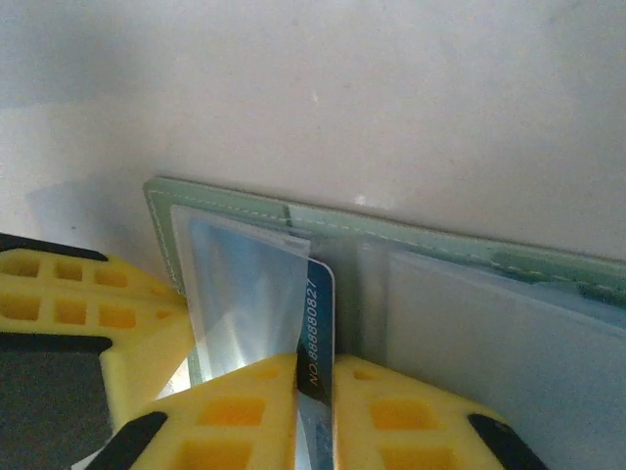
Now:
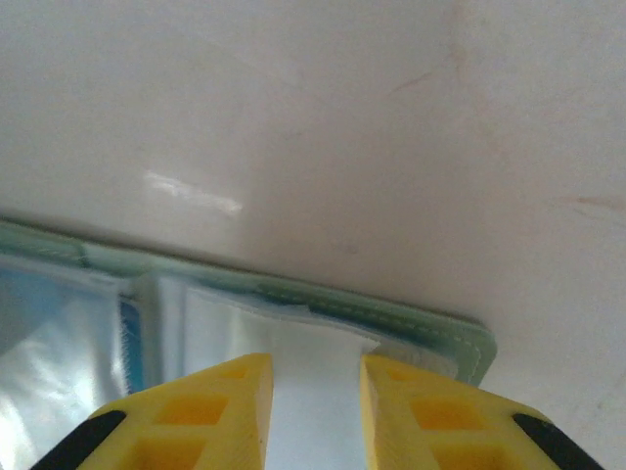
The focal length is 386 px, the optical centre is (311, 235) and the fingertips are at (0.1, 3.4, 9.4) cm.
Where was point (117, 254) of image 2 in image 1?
[321, 215]
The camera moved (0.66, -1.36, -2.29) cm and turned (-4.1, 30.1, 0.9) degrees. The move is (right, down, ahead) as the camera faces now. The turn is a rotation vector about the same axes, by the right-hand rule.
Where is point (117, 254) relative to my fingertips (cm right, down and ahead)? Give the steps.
Same point in image 1: (321, 215)
Lens distortion: small
With the camera's turn undone = (321, 215) rotated by (4.1, -30.1, -0.9) degrees = (99, 183)
Parallax in y = 183 - 254 = -71 px
Pixels from centre = 183 - 235 = -52 px
Depth = (focal length × move down - pixels from centre × move ahead) / parallax = (386 × (-1.36) - (-52) × (-2.29)) / (-71) = (-524.96 - 119.08) / (-71) = -644.04 / (-71) = 9.1 cm
Right of the camera = (x - centre x) × depth / focal length = (117 - 311) × 9.1 / 386 = -4.6 cm
Down from the camera = (y - centre y) × depth / focal length = (254 - 235) × 9.1 / 386 = 0.4 cm
Offset = (right, down, depth) - fingertips = (-4.6, 0.4, 9.1) - (0.1, 3.4, 9.4) = (-4.7, -3.0, -0.3) cm
Between the fingers? no
